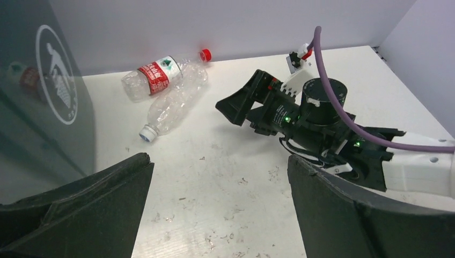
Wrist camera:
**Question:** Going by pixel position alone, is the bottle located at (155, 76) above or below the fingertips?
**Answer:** In the picture, the bottle located at (155, 76) is above the fingertips.

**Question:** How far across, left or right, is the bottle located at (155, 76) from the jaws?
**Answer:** 15.8 centimeters to the left.

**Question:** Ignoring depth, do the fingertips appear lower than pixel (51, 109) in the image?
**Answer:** Yes.

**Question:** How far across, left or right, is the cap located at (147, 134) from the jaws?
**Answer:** 15.4 centimeters to the left.

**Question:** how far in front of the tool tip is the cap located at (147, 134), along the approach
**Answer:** The cap located at (147, 134): 20.7 centimeters.

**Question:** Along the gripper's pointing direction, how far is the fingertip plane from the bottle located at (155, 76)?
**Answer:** I'd say 34.4 centimeters.

